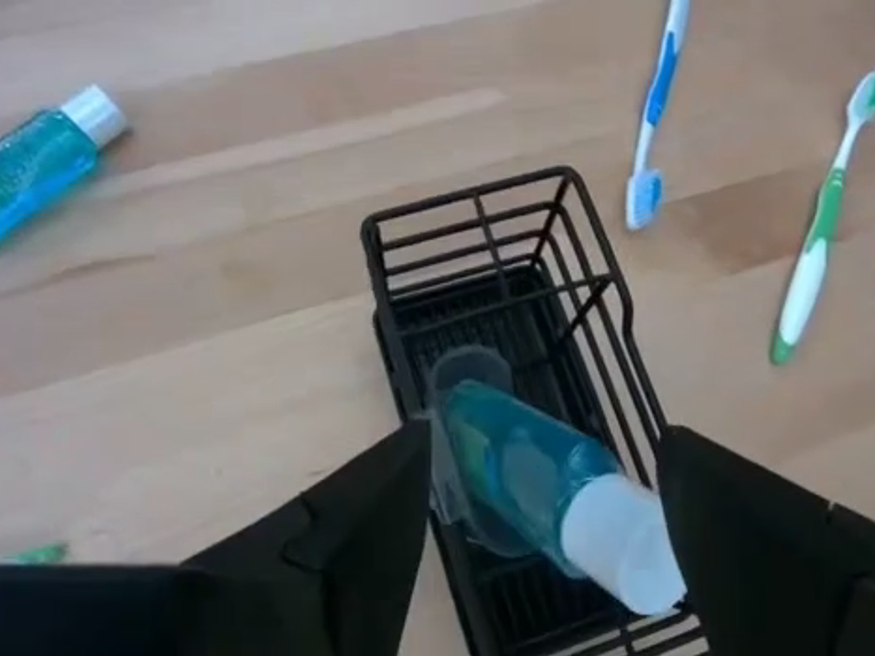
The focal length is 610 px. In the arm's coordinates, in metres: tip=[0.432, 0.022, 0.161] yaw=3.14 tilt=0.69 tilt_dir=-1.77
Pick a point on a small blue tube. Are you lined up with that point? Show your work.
Small blue tube: at (510, 471)
Spot straight below the gripper: (492, 480)
Gap right in the image ~ 0.004 m
Gap up in the image ~ 0.003 m
Image right, in the arm's axes = (cos(yaw), sin(yaw)) = (cos(3.14), sin(3.14)) = (-1.000, 0.002)
Image up, in the arm's axes = (-sin(yaw), cos(yaw)) = (-0.002, -1.000)
Move = gap right * image right + gap up * image up = 0.004 * (-1.000, 0.002) + 0.003 * (-0.002, -1.000) = (-0.004, -0.003) m
New position = tip + move = (0.432, 0.022) + (-0.004, -0.003) = (0.428, 0.019) m
Distance to move = sqrt((-0.004)**2 + (-0.003)**2) = 0.005 m
Lined up (within 0.02 m)? 0.005 < 0.02, so yes
